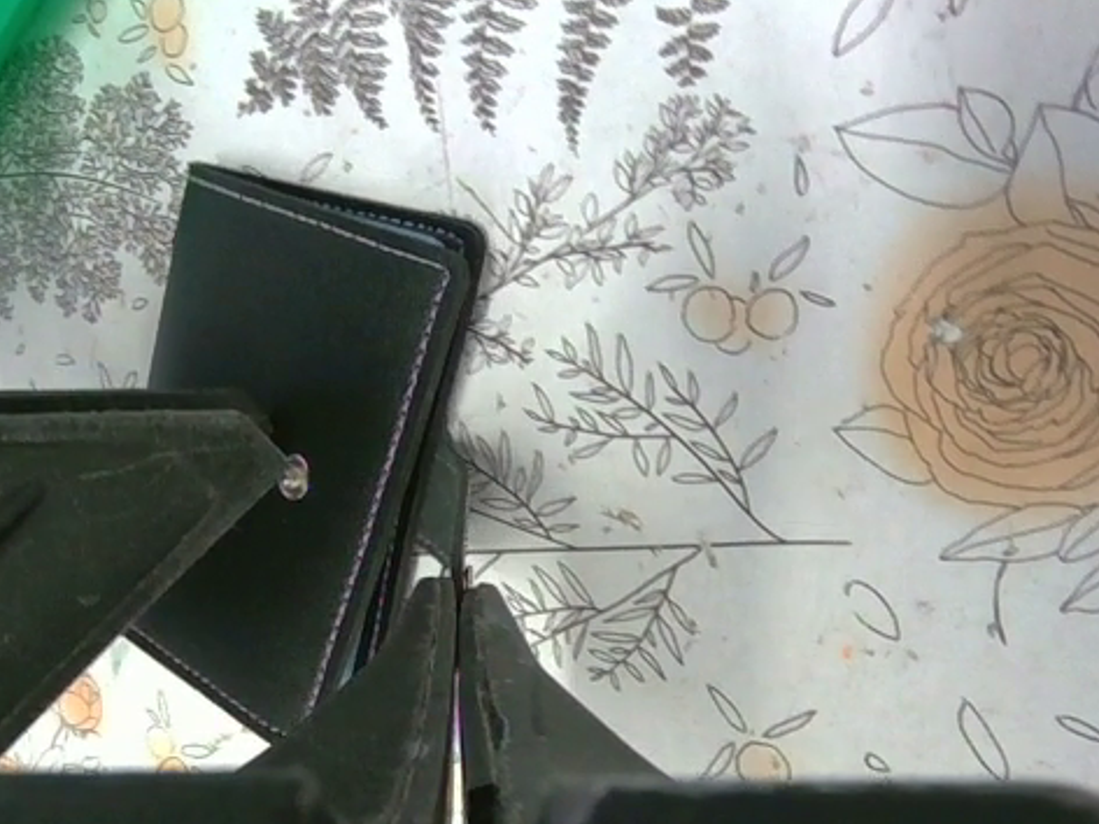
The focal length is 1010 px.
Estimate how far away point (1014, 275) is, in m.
0.14
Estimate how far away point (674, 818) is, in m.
0.03
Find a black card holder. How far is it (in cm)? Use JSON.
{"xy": [322, 285], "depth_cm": 20.0}
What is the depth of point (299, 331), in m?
0.20
